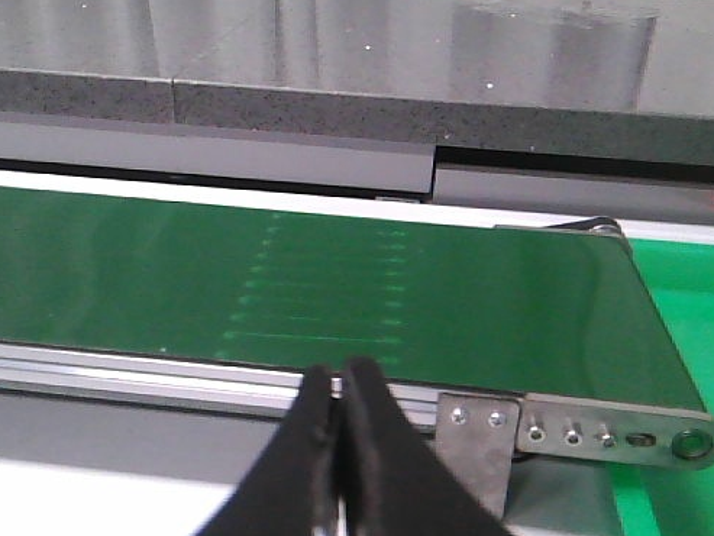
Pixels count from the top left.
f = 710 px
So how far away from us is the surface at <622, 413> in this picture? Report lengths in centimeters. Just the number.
29.6

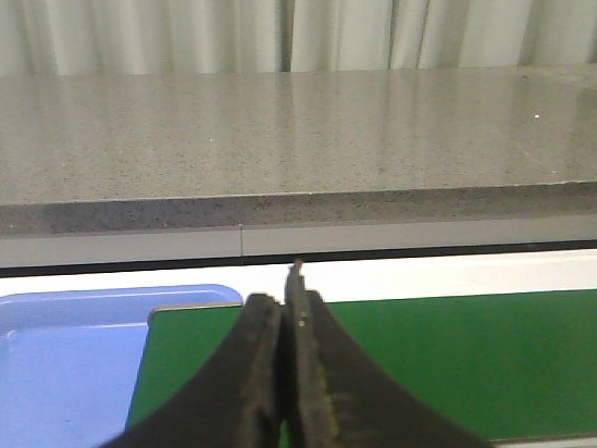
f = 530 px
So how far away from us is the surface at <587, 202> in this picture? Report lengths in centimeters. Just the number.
64.4

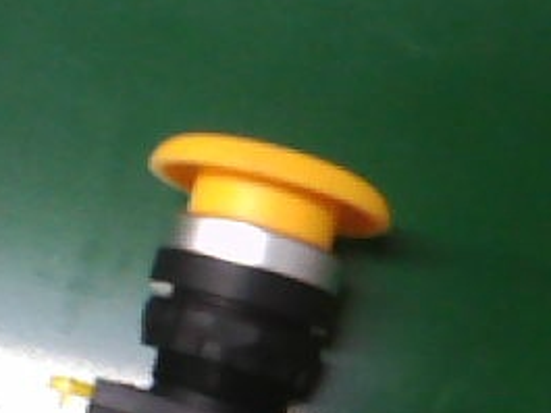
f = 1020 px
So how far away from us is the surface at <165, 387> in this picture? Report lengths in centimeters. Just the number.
14.3

